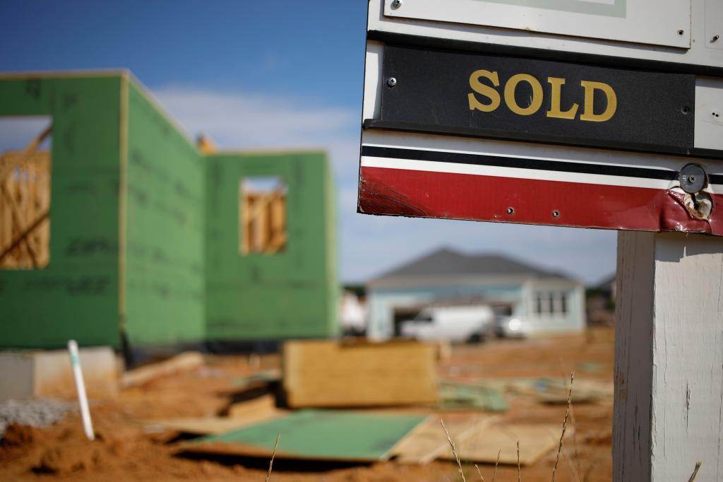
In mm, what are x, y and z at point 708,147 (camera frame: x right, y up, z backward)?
(1242, 335, -2150)

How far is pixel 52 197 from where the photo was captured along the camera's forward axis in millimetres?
12547

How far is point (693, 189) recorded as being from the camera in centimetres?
215

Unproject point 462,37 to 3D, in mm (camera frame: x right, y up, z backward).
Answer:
(342, 692, -2043)

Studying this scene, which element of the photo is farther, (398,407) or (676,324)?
(398,407)

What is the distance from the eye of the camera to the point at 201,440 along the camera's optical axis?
5605 mm

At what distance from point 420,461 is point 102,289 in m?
9.63

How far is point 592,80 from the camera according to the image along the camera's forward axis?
2115mm

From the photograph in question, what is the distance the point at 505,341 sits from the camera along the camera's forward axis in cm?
3136

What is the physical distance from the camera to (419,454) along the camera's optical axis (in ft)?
17.3

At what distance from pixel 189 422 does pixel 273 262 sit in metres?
12.4

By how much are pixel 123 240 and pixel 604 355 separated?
45.3ft

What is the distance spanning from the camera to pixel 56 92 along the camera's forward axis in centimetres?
1275

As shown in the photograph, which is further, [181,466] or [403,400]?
[403,400]

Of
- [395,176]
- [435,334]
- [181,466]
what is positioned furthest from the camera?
[435,334]

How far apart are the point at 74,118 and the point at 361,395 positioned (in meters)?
8.77

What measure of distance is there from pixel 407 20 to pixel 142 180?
13.1m

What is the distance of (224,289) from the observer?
19062 millimetres

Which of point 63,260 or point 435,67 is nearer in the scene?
point 435,67

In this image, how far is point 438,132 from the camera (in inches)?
79.1

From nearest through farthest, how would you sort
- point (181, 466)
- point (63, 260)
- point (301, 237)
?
point (181, 466), point (63, 260), point (301, 237)

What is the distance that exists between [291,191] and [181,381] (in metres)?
7.73

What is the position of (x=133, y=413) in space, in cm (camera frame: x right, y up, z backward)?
(-321, -242, -848)
